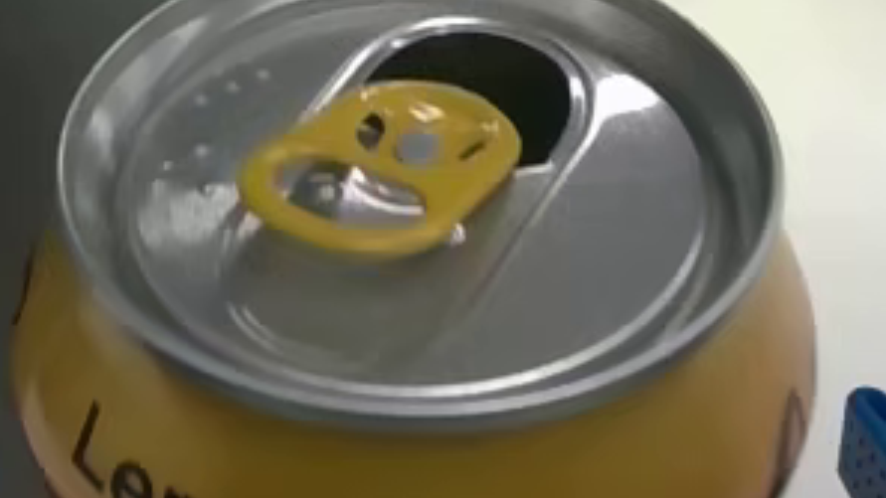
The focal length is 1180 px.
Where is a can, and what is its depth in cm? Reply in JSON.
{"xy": [413, 433], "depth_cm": 7.1}
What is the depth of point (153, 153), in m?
0.089
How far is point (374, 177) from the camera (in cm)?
8.7
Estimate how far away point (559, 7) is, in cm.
10.4
